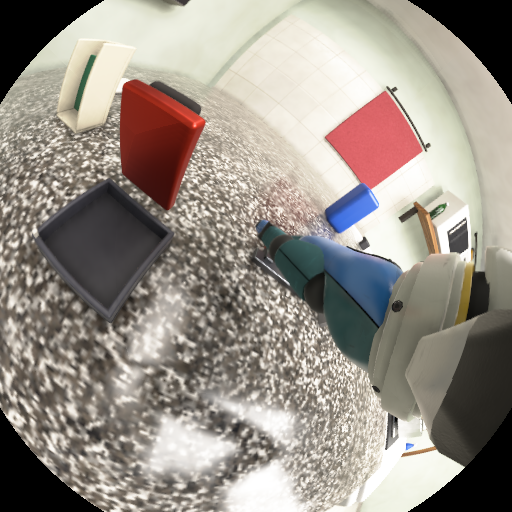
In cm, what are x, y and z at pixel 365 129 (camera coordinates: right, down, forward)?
(83.1, -96.0, 94.0)

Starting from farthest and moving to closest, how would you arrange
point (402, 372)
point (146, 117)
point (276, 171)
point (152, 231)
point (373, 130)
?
point (373, 130) > point (276, 171) > point (152, 231) > point (146, 117) > point (402, 372)

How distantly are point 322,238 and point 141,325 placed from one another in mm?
143

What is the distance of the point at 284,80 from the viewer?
860 millimetres

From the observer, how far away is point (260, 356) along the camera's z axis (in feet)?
0.52

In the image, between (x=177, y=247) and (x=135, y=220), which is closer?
(x=135, y=220)

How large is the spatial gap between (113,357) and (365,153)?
1.63 meters

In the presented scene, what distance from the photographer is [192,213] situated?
0.640ft

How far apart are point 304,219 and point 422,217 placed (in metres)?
1.44

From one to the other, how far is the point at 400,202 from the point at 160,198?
73.50 inches

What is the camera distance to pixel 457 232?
84.0cm

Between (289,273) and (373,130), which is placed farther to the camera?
(373,130)

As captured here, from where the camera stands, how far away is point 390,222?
142.9cm

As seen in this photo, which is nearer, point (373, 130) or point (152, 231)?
point (152, 231)

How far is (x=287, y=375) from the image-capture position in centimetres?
16.6

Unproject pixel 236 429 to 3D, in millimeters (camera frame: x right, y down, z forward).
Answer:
(-16, 146, 100)

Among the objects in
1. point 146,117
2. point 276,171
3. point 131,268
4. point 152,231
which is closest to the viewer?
point 146,117

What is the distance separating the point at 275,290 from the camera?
22.5 centimetres

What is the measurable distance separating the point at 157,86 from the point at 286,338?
25.0 cm

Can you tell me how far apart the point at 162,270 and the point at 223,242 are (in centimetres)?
8.4

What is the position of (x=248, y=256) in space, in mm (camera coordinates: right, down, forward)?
(-9, 1, 224)

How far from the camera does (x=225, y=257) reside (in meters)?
0.20

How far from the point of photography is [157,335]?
11.0cm
